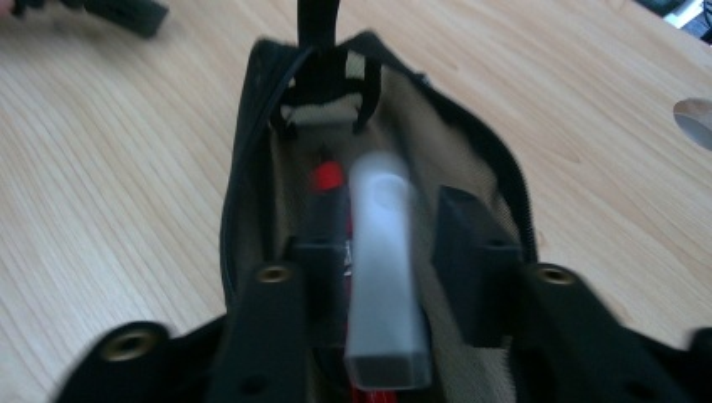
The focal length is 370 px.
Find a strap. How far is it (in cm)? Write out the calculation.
Pixel: (318, 37)
Edge pixels: (298, 24), (335, 24)
Size in pixels = 335 - 298 = 37 px
Actual size ≈ 1.7 cm
Distance from the camera = focal length · actual size / size in pixels = 370 · 1.7 / 37 = 17.0 cm
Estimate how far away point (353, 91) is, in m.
0.194
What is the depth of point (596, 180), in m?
0.214
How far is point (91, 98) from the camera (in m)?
0.211
